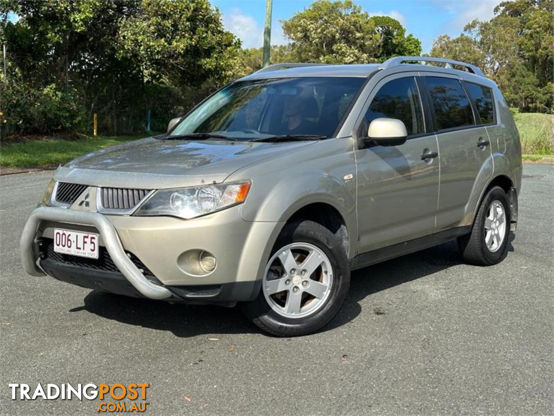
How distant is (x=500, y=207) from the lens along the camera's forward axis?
6395 mm

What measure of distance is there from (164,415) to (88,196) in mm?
1519

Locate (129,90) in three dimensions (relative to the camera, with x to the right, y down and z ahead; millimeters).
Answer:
(-6281, -5001, 27922)

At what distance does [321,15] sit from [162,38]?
1638 inches

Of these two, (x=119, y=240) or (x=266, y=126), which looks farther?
(x=266, y=126)

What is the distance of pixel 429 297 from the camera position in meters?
5.25

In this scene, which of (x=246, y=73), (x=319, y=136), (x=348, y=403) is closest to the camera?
(x=348, y=403)

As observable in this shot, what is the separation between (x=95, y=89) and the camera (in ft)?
87.5

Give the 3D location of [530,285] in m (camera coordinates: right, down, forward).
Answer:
(2.20, 0.67, 5.70)

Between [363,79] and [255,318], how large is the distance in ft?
6.99

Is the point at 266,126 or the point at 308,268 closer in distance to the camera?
the point at 308,268

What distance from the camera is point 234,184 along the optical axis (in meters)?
3.90

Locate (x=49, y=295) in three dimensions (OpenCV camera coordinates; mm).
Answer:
(-1794, 694, 5191)

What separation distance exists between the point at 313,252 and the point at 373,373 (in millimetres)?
926

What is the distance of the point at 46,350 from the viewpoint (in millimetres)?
4051

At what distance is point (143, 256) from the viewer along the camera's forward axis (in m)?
3.85

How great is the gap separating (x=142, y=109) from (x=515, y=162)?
24.2 m

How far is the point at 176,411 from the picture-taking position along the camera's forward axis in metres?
3.27

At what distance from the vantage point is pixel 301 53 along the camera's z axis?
63.5 m

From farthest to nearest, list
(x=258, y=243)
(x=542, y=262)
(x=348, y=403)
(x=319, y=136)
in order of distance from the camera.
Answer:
1. (x=542, y=262)
2. (x=319, y=136)
3. (x=258, y=243)
4. (x=348, y=403)

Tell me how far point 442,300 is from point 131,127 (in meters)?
24.8

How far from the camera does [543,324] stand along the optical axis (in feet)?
15.3

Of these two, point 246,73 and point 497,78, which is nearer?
point 246,73
